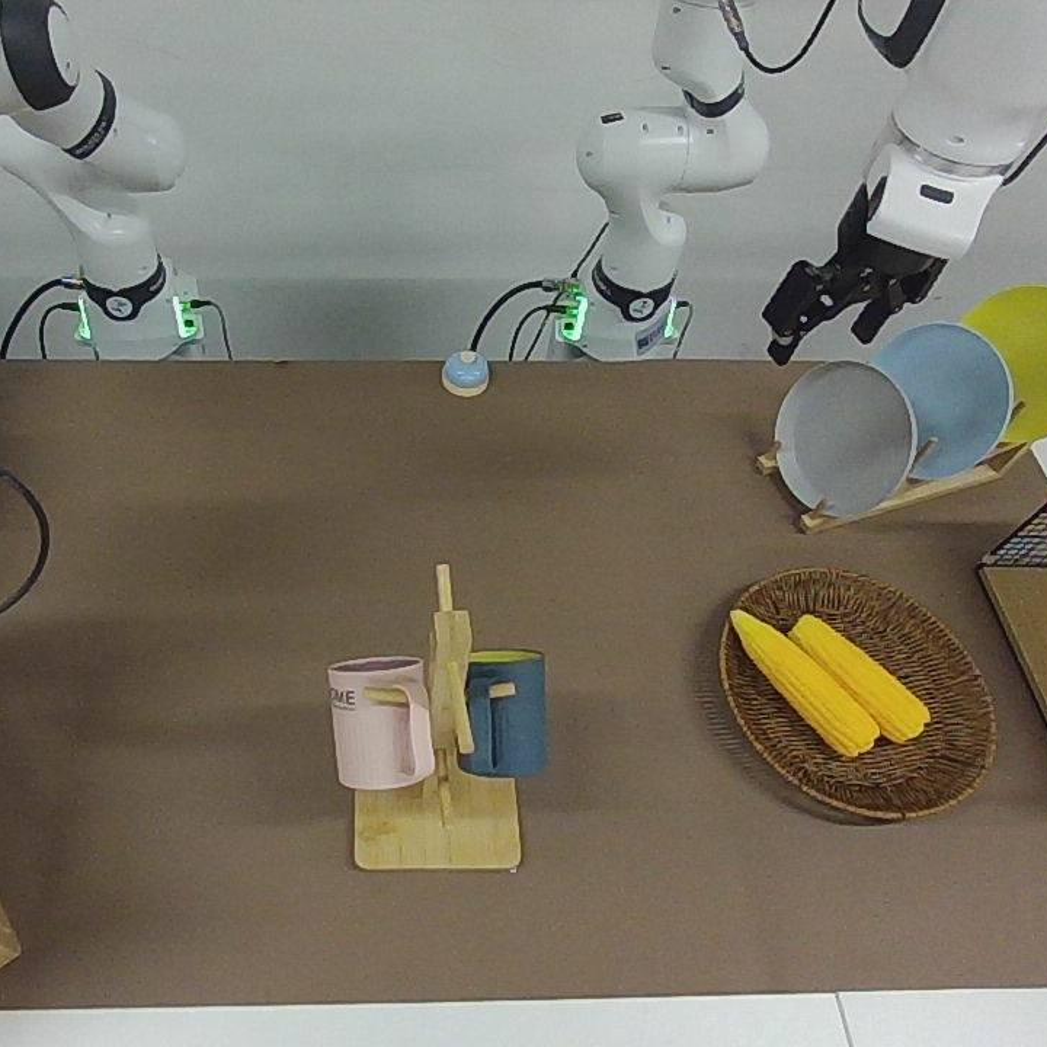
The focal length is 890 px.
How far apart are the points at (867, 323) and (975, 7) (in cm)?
29.3
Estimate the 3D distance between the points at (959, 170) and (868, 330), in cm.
21.0
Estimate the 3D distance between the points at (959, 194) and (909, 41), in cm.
10.8
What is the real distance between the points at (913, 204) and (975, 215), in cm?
4.0
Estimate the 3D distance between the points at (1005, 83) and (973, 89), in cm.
1.7
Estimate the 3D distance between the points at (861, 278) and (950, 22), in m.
0.192
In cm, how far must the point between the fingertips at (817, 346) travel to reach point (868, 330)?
4.5
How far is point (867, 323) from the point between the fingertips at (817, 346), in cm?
4.6
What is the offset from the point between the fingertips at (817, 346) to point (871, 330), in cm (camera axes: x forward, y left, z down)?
-0.8, -4.4, -1.3
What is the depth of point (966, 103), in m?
0.574
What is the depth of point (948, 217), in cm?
59.9
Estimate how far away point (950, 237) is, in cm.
59.7
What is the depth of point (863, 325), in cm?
80.2
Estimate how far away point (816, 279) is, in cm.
69.7
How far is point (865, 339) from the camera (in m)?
0.803
